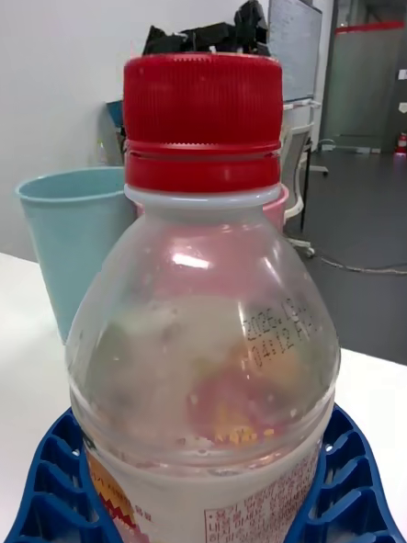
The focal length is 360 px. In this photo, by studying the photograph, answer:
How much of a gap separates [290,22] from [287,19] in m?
0.104

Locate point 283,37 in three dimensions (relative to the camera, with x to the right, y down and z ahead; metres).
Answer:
(0.711, -2.088, 3.199)

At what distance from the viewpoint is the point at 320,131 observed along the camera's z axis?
6.518 m

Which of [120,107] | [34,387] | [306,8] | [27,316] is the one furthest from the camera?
[306,8]

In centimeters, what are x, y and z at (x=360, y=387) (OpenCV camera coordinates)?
(18.6, 13.7, 42.4)

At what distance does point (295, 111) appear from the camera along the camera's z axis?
4.019m

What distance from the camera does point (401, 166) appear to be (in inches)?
200.60

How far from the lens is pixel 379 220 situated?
3.226 meters

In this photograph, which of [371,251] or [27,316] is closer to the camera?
[27,316]

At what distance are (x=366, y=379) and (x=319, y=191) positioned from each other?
13.057ft

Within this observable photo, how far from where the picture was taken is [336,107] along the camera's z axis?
20.371 ft

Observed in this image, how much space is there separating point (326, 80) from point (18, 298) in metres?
6.847

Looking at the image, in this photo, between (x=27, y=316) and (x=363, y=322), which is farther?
(x=363, y=322)

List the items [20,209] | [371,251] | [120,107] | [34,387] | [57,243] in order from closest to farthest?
[57,243], [34,387], [20,209], [120,107], [371,251]

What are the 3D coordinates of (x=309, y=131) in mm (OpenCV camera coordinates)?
(630, -835, 2156)

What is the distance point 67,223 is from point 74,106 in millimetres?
1641

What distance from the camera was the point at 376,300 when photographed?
6.845 feet

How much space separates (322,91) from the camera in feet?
19.790

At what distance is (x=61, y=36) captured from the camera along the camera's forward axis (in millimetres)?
1619

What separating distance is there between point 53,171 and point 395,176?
4.372 meters

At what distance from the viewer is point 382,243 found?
2.796 m

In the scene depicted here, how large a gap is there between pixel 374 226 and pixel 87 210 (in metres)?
3.186

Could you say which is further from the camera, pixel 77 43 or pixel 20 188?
pixel 77 43
